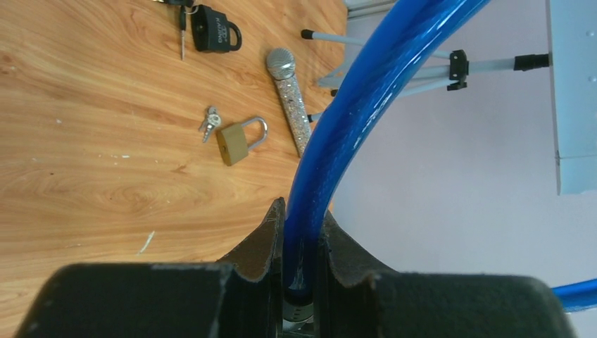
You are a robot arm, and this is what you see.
distance from the surface at x=488, y=129 to the surface at x=85, y=101 is roughly 78.3 centimeters
From the lens, the surface at x=454, y=205 is about 75.0 centimeters away.
The surface at x=88, y=139 sits 30.3 centimeters from the camera.
The surface at x=457, y=160 and the surface at x=519, y=101 are 18.5 centimeters apart.
Of the surface at x=414, y=91 and the surface at x=519, y=101, the camera is farther from the surface at x=519, y=101.
Between the surface at x=488, y=129 and the surface at x=85, y=101, the one lying at greater depth is the surface at x=488, y=129.
The distance between the lens and the surface at x=457, y=160 is 75.2 centimeters.
